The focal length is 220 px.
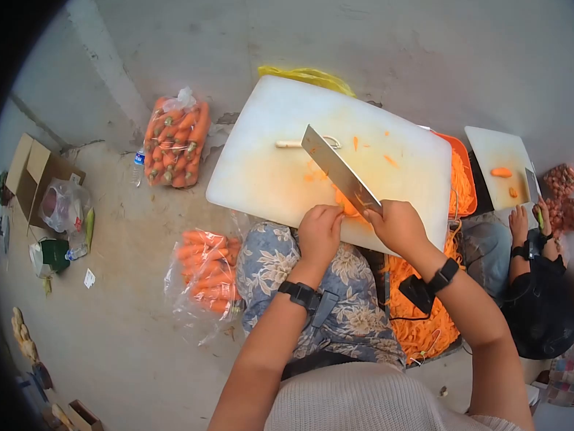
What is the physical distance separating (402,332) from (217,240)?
63.5 centimetres

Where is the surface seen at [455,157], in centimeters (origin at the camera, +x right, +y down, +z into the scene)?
(59.1, -22.4, 61.6)

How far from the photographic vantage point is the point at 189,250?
627 mm

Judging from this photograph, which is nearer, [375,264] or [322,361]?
[322,361]

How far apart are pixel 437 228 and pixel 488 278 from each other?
1.156 feet

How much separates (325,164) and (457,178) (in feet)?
1.655

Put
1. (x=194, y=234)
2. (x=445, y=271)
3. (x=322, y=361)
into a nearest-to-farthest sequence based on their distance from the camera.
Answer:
(x=445, y=271) → (x=322, y=361) → (x=194, y=234)

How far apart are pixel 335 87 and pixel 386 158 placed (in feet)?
1.168

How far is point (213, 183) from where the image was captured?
45.2 cm

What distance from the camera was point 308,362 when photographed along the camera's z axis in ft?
1.237

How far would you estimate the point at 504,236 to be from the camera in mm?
450

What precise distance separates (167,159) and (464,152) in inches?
42.89

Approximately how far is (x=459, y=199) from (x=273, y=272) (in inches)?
25.25

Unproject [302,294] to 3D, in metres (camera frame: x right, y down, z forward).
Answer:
(0.024, 0.129, 0.354)

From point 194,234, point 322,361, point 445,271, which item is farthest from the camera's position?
point 194,234

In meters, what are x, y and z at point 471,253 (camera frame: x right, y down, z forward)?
(0.628, 0.125, 0.568)

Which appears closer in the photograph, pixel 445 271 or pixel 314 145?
pixel 445 271

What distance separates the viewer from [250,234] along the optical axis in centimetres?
42.9

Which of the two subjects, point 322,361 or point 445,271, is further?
point 322,361

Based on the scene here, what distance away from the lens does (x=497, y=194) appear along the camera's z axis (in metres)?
0.551

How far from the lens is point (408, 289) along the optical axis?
295 mm

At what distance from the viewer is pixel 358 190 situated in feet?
1.182

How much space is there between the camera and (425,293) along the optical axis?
27.5 centimetres
